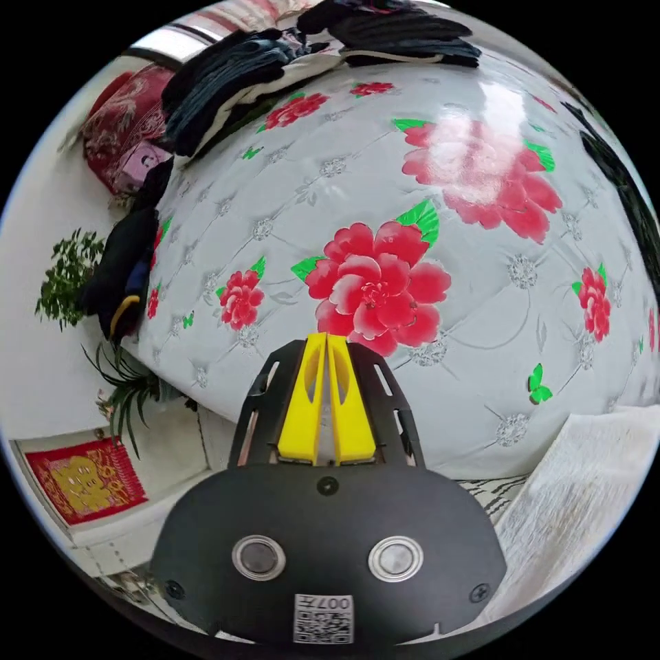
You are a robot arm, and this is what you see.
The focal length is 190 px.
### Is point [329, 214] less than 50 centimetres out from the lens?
yes

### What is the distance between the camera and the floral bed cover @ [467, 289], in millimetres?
roughly 157 millimetres

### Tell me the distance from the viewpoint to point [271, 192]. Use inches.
roughly 8.4 inches

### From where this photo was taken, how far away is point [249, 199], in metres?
roughly 0.224 metres

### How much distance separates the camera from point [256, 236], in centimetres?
roughly 22.0 centimetres

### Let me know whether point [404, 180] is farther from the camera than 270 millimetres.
no

